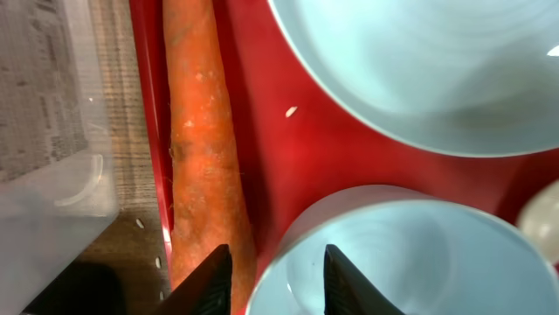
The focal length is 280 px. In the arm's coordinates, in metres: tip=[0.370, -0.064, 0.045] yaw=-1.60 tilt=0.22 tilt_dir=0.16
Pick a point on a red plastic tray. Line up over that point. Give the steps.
Red plastic tray: pixel (311, 153)
Where the gripper would land: (282, 201)
Error right in the image: about 0.013 m
Error up in the image: about 0.025 m
Image right, in the arm's axes = (cos(yaw), sin(yaw)) = (cos(-1.60), sin(-1.60)) = (-0.029, -1.000)
Image up, in the arm's axes = (-sin(yaw), cos(yaw)) = (1.000, -0.029)
Move = error right * image right + error up * image up = 0.013 * (-0.029, -1.000) + 0.025 * (1.000, -0.029) = (0.025, -0.014) m
Target = tip + move = (0.370, -0.064) + (0.025, -0.014) = (0.395, -0.078) m
Length of the move = sqrt(0.025^2 + (-0.014)^2) = 0.029 m
Already lined up (within 0.02 m)? 0.029 >= 0.02, so no
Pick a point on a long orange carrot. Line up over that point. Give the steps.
Long orange carrot: pixel (212, 224)
Where the gripper would land: (282, 201)
Error right in the image: about -0.027 m
Error up in the image: about 0.002 m
Image right, in the arm's axes = (cos(yaw), sin(yaw)) = (cos(-1.60), sin(-1.60)) = (-0.029, -1.000)
Image up, in the arm's axes = (-sin(yaw), cos(yaw)) = (1.000, -0.029)
Move = error right * image right + error up * image up = -0.027 * (-0.029, -1.000) + 0.002 * (1.000, -0.029) = (0.003, 0.027) m
Target = tip + move = (0.370, -0.064) + (0.003, 0.027) = (0.373, -0.037) m
Length of the move = sqrt(0.003^2 + 0.027^2) = 0.027 m
Already lined up (within 0.02 m)? 0.027 >= 0.02, so no
